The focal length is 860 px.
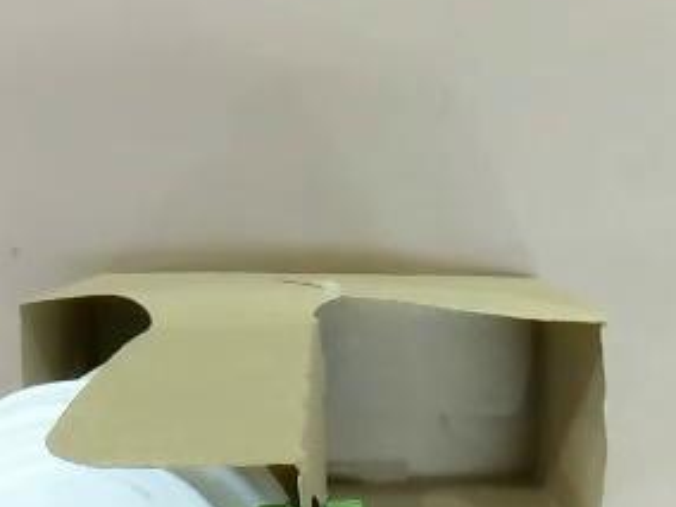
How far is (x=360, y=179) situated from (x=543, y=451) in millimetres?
132

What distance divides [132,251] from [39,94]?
0.08 m

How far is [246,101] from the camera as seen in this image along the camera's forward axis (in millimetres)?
339

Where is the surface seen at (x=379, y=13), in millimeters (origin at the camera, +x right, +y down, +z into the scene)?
(18, -97, 340)

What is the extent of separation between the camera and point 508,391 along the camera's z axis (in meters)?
0.34

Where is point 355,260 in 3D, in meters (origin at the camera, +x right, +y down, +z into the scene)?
(0.007, 0.003, 0.343)

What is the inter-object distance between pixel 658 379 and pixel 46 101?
10.99 inches

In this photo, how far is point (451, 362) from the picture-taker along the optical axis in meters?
0.34

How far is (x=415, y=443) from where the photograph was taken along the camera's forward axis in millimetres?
345

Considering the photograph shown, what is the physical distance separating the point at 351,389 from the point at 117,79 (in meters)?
0.16

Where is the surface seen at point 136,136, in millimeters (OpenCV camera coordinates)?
(-80, -48, 339)

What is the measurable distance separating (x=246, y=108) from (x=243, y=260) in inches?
2.39

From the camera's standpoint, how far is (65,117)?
338 millimetres

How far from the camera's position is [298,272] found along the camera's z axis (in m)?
0.34

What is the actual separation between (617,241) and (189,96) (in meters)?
0.18

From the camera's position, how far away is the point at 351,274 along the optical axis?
343 mm

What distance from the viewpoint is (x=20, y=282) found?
1.114ft

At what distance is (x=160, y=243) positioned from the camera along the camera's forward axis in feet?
1.12
